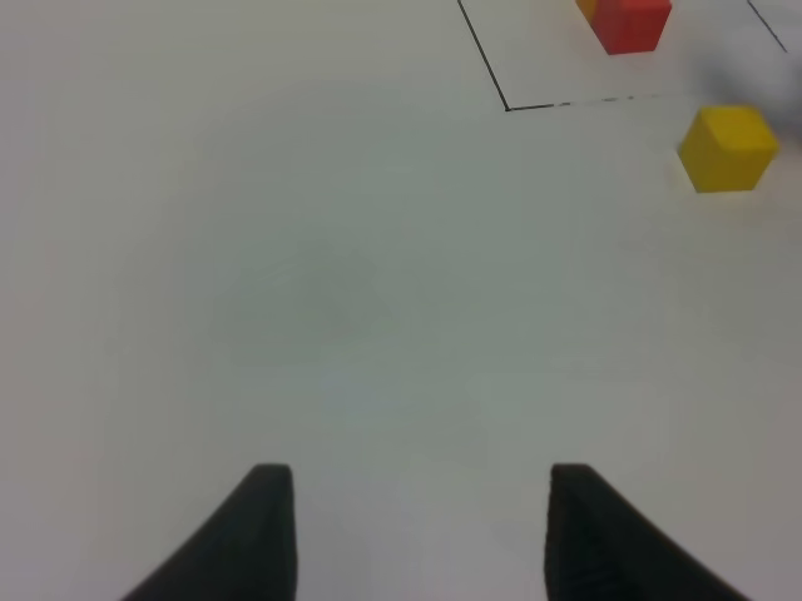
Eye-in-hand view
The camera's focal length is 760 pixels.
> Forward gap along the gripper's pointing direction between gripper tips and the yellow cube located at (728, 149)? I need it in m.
0.371
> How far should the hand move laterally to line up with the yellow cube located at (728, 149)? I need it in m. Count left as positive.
-0.197
